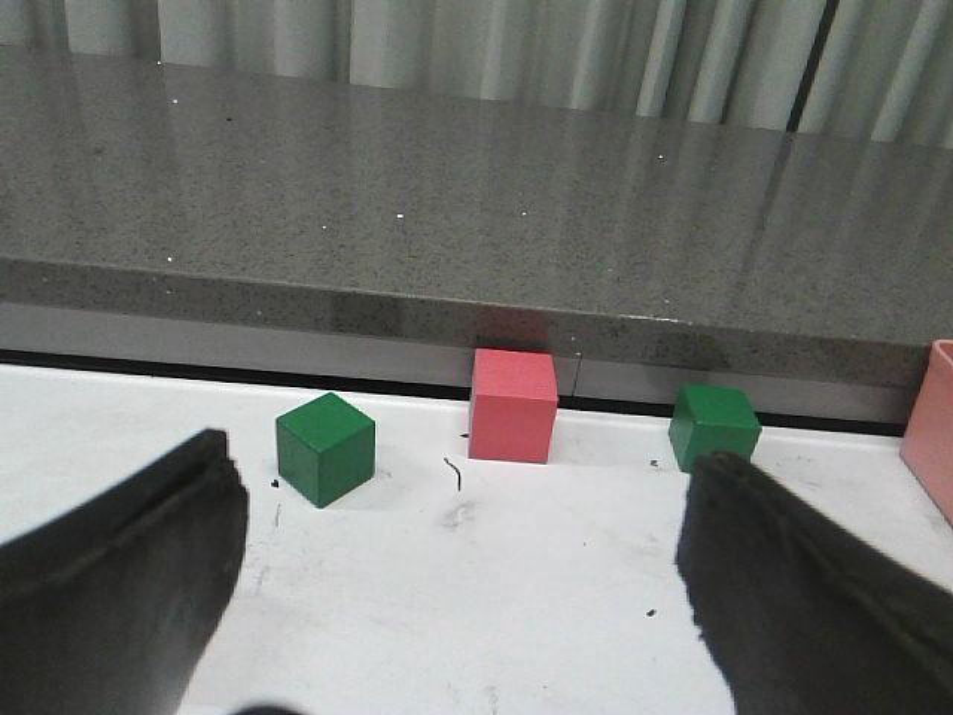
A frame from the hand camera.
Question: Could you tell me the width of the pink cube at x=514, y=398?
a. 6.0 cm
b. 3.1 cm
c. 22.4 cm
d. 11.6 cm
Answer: a. 6.0 cm

